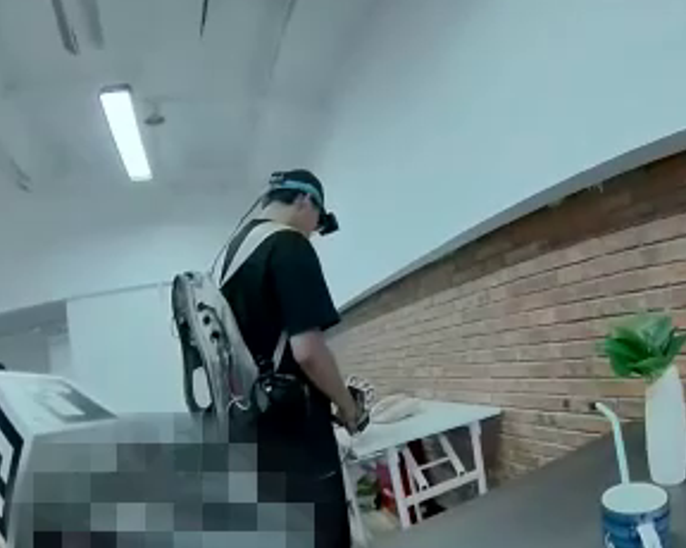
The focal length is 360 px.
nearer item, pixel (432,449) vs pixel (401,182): pixel (432,449)
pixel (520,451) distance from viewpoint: 1.13 meters
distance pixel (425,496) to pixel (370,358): 1.60 meters
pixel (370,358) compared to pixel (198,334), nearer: pixel (198,334)
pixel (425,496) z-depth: 1.11 meters
